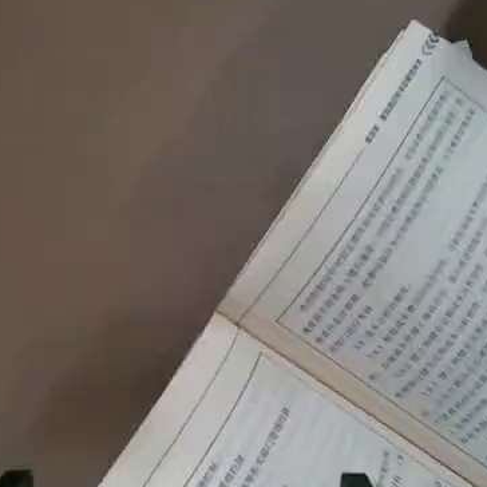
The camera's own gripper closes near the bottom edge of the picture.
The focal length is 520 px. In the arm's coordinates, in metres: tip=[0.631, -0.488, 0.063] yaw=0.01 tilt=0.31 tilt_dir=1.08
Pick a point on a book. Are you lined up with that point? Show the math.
Book: pixel (427, 331)
Spot straight below the gripper: (184, 469)
Offset right in the image: about 0.098 m
Offset up in the image: about 0.050 m
Image right, in the arm's axes = (cos(yaw), sin(yaw)) = (cos(0.01), sin(0.01)) = (1.000, 0.010)
Image up, in the arm's axes = (-sin(yaw), cos(yaw)) = (-0.010, 1.000)
Move = offset right * image right + offset up * image up = 0.098 * (1.000, 0.010) + 0.050 * (-0.010, 1.000) = (0.098, 0.051) m
New position = tip + move = (0.631, -0.488) + (0.098, 0.051) = (0.729, -0.437) m
Distance to move = sqrt(0.098^2 + 0.051^2) = 0.110 m
Lined up (within 0.02 m)? 0.110 >= 0.02, so no
